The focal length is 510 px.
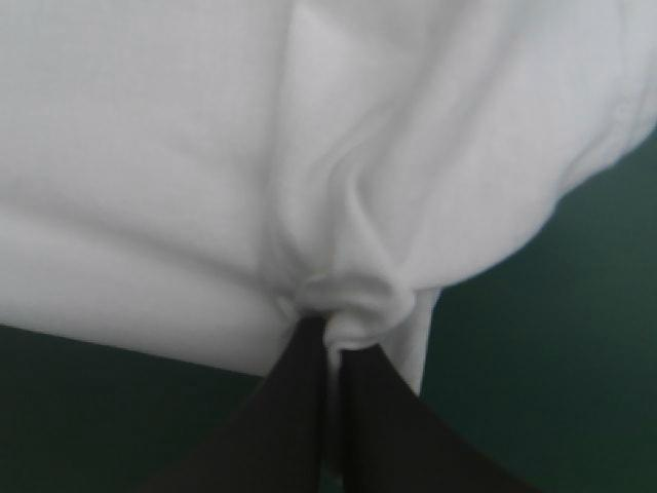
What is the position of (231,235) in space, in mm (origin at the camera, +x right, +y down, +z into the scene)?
(-26, 4, 137)

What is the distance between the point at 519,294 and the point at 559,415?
0.137 feet

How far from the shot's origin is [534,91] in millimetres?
123

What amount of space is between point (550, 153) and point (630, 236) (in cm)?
4.0

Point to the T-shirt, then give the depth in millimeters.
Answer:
[206,154], 140 millimeters

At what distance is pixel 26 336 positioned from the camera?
0.556ft

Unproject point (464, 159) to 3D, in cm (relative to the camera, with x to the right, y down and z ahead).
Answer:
(3.3, -1.5, 12.3)

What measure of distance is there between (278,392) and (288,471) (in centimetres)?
2.3

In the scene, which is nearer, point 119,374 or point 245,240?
point 245,240

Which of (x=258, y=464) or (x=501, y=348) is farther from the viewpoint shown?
(x=501, y=348)

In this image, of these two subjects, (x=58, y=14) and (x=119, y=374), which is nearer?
(x=58, y=14)

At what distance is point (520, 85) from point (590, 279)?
62 millimetres

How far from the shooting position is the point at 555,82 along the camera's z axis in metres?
0.123

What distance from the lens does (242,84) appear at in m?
0.138

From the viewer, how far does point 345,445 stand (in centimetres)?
9.8

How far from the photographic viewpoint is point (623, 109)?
12.6cm

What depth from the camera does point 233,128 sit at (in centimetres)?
13.9

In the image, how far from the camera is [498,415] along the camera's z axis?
0.161 meters
